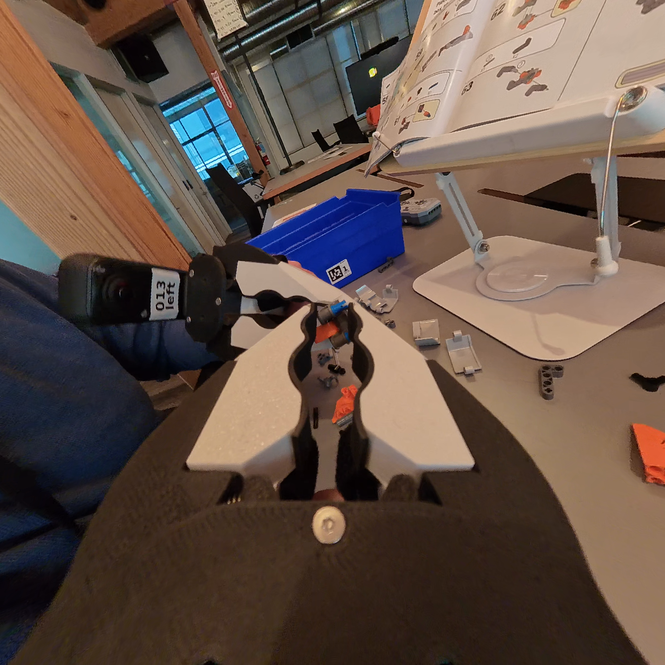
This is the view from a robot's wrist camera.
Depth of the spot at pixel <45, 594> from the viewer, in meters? Around 0.188 m
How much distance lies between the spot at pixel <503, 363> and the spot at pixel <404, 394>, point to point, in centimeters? Around 22.8 cm
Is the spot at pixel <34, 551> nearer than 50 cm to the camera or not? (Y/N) Y
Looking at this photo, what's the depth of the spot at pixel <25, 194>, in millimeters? Around 532 mm
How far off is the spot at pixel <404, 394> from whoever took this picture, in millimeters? Around 81 mm
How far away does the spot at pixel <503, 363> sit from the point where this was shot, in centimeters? Around 26.1 cm
